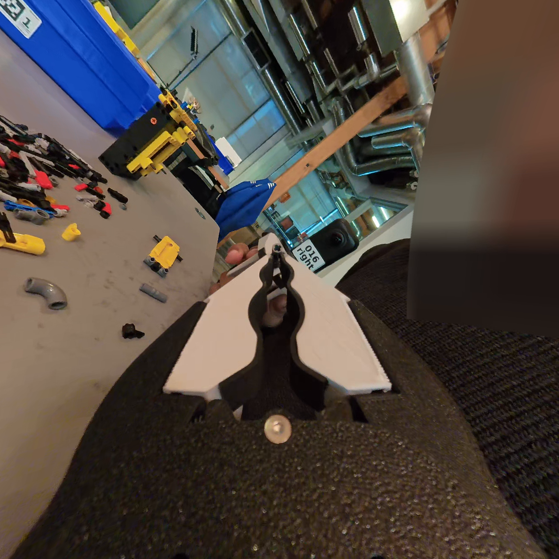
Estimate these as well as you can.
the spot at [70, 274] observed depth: 15.3 centimeters
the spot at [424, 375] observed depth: 6.7 centimeters
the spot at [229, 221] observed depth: 197.4 centimeters
